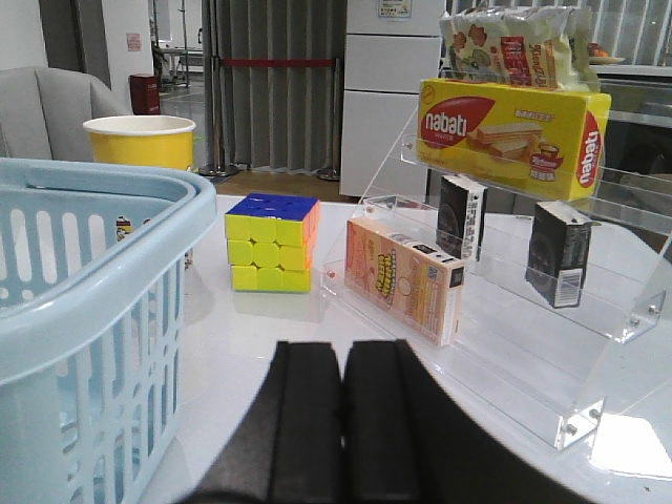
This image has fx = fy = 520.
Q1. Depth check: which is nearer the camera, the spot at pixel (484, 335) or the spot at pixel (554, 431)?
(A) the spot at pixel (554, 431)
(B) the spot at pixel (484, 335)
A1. A

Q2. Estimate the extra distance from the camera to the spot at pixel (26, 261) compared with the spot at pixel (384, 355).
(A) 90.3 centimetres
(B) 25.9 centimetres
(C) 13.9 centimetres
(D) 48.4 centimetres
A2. B

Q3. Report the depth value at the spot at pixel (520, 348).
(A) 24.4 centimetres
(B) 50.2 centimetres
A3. B

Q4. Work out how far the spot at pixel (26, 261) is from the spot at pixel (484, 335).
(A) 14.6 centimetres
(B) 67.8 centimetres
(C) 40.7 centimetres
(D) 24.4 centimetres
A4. C

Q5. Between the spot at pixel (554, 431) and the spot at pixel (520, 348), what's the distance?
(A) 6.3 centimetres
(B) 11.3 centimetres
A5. B

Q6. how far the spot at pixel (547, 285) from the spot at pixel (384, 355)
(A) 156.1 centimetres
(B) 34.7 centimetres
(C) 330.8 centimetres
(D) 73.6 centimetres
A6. B

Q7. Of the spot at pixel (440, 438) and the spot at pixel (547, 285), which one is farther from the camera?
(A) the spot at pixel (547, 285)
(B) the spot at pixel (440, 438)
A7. A

